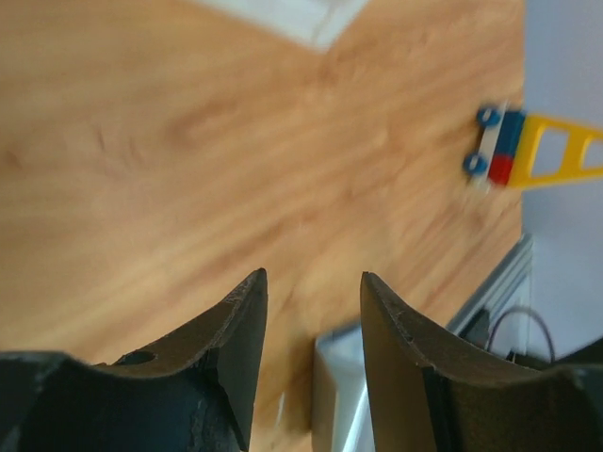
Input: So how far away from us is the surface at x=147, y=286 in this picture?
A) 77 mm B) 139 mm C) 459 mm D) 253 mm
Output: D) 253 mm
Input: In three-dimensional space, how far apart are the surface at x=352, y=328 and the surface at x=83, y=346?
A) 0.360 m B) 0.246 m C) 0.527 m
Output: B) 0.246 m
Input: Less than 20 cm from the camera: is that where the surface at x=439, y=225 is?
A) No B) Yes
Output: A) No
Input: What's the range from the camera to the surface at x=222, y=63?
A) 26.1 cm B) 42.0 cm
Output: A) 26.1 cm
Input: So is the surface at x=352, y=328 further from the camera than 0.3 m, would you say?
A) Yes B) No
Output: A) Yes
